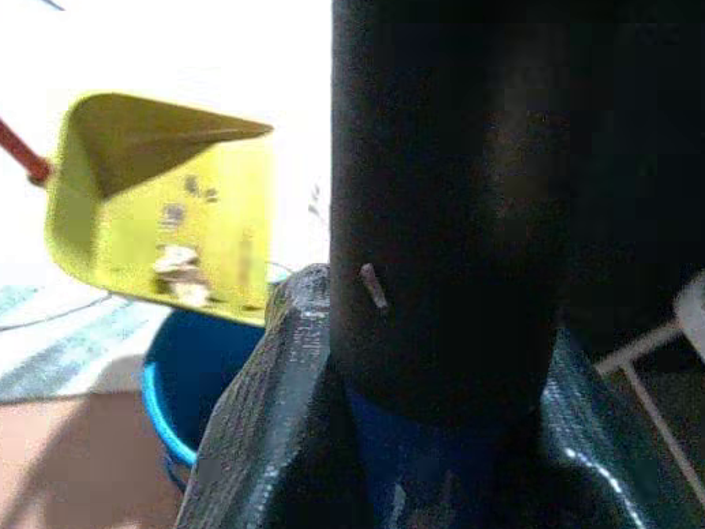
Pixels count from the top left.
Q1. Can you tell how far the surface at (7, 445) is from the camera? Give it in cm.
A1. ~80.7 centimeters.

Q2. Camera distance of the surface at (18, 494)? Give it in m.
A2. ~0.775 meters.

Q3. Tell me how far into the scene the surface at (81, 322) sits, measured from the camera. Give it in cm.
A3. ~93.3 centimeters.

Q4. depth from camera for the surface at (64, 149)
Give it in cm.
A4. ~58.4 centimeters.

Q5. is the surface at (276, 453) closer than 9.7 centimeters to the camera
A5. Yes.

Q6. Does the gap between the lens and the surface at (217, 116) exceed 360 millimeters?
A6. Yes.

